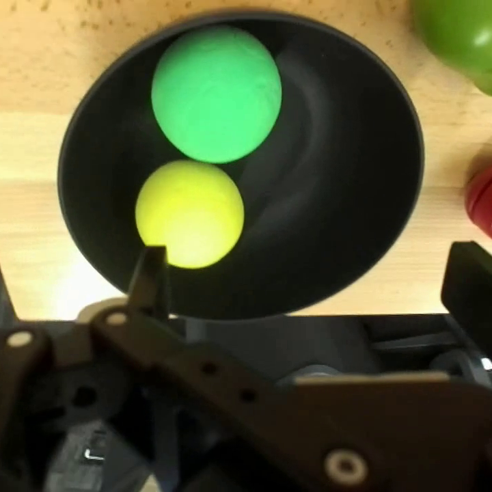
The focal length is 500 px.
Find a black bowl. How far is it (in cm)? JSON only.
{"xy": [328, 180], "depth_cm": 28.5}
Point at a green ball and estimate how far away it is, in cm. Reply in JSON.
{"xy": [215, 91], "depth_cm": 20.1}
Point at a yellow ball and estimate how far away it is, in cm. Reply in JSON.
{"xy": [188, 206], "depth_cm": 24.2}
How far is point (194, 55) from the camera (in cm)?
19.9
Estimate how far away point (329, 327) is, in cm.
137.7
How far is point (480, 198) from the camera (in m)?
0.294
